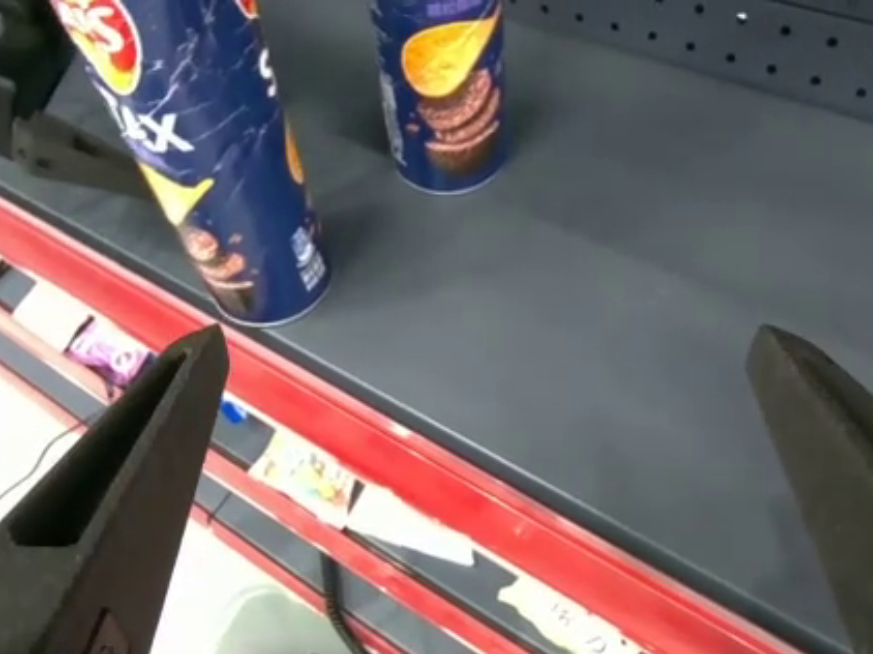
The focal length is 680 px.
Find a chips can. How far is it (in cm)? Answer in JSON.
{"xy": [174, 52], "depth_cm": 20.3}
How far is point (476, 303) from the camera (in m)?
0.340
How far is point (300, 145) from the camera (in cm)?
41.8
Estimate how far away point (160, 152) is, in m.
0.234
